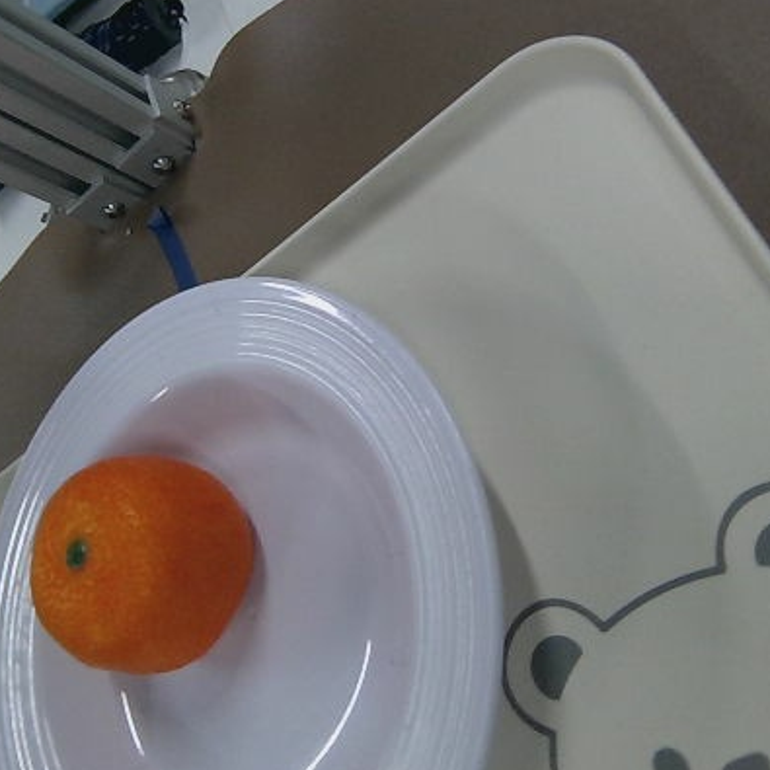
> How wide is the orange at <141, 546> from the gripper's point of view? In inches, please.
2.8
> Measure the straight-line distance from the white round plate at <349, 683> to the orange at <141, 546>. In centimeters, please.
7.8
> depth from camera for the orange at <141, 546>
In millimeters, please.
281
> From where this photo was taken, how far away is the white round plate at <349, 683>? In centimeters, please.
28.1
